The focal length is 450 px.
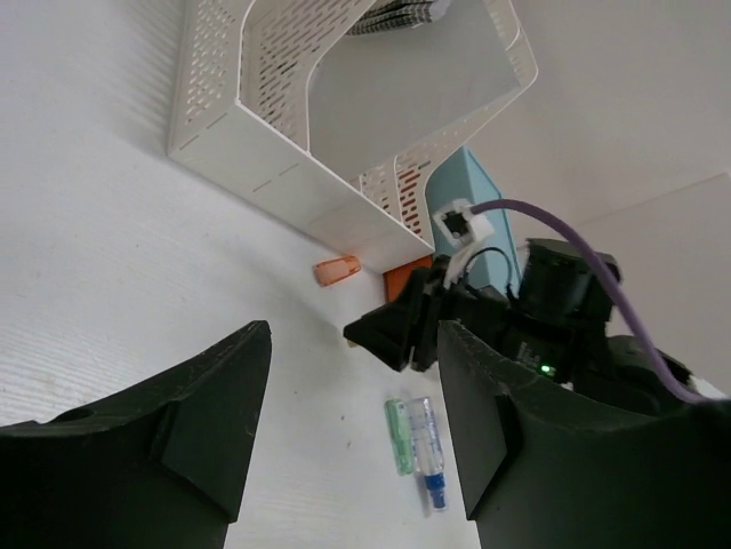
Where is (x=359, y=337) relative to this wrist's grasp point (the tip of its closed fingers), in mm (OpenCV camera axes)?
(-4, 41, 300)

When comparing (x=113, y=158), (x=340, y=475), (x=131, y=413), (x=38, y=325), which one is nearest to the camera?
(x=131, y=413)

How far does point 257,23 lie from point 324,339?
37.3 centimetres

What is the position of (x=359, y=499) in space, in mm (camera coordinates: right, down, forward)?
(-9, 215, 438)

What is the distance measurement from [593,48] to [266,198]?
0.538 metres

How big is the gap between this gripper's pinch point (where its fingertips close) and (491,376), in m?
0.066

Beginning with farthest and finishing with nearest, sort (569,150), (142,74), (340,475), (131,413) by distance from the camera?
(569,150)
(340,475)
(142,74)
(131,413)

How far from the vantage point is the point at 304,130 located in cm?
41.1

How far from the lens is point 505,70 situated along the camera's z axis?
1.292ft

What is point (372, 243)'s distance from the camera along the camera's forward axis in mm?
541

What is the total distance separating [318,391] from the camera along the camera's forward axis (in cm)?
44.0

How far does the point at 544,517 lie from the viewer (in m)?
0.065

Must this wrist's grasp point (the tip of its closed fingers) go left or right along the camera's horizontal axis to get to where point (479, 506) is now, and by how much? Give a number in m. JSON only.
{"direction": "right", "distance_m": 0.029}

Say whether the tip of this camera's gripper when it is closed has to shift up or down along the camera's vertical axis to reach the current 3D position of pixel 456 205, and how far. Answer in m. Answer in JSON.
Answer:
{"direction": "up", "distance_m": 0.082}

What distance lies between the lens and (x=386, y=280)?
0.620 m

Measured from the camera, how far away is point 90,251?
0.297 meters

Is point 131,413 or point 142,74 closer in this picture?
point 131,413

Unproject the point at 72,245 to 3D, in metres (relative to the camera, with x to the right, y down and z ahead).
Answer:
(-0.193, -0.023, 0.288)

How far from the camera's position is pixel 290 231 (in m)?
0.485

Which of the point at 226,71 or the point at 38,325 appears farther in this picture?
the point at 226,71

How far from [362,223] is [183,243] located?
0.664 feet

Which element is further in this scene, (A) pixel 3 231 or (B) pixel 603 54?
(B) pixel 603 54

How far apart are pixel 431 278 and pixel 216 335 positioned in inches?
7.36

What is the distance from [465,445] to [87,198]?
0.311 meters

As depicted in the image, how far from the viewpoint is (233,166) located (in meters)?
0.393

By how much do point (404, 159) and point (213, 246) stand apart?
34.9 cm

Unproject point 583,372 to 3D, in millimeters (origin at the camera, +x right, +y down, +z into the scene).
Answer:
(164, 70, 339)
